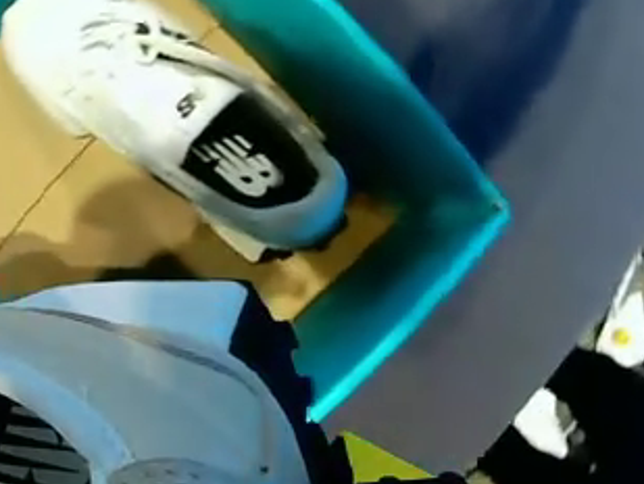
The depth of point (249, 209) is 23.2 cm.
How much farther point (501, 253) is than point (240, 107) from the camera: 10.0 cm.
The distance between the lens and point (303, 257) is 33.6 cm.
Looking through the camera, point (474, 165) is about 21.2 cm away.
